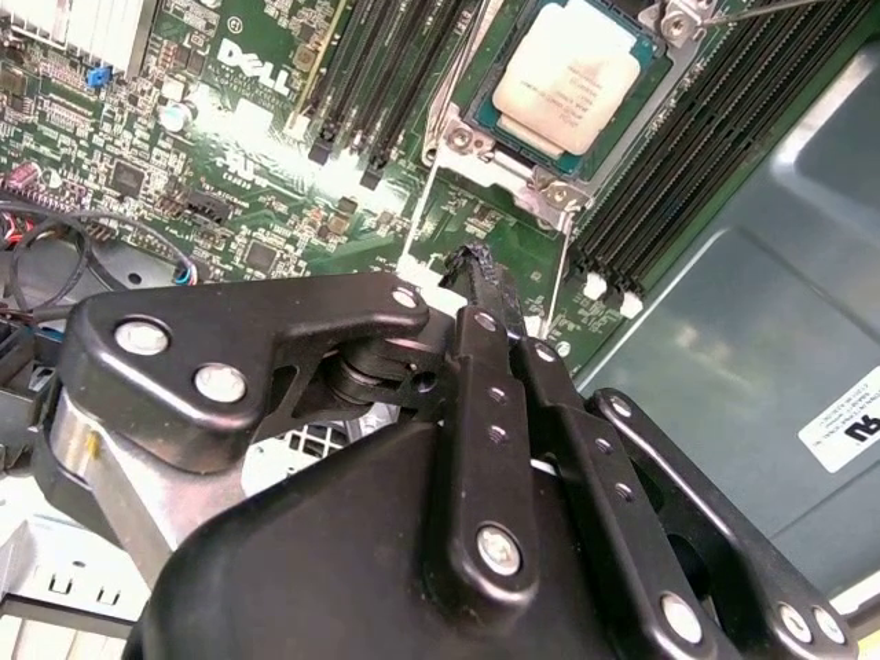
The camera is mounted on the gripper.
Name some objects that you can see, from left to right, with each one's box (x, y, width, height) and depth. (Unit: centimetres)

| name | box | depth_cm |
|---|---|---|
| green motherboard | [0, 0, 877, 371] | 21.0 |
| black cable | [10, 214, 81, 98] | 22.0 |
| black cable | [32, 305, 42, 18] | 22.7 |
| black cable | [69, 210, 129, 68] | 22.2 |
| black cable | [74, 235, 57, 57] | 23.3 |
| black memory slot | [305, 0, 76, 114] | 19.3 |
| black memory slot | [352, 0, 82, 135] | 19.1 |
| black memory slot | [362, 0, 107, 187] | 20.8 |
| black memory slot | [573, 29, 182, 227] | 23.0 |
| black memory slot | [601, 14, 205, 257] | 21.6 |
| black memory slot | [626, 3, 244, 276] | 19.5 |

